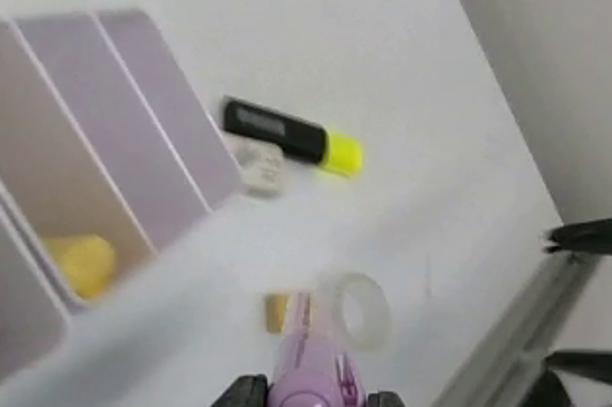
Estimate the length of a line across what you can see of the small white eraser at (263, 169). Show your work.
Real size: about 3.7 cm
Edges: (251, 139), (274, 197)
Size in the image = sqrt((274 - 251)^2 + (197 - 139)^2) = 62 px
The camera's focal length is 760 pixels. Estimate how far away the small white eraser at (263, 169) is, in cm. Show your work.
Depth = focal length * real size / size in the image = 760 * 3.7 / 62 = 45.4 cm
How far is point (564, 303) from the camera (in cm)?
71.7
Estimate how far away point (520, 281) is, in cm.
66.8
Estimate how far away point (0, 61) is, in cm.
25.1
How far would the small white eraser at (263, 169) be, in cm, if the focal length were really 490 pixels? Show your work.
Depth = focal length * real size / size in the image = 490 * 3.7 / 62 = 29.2 cm
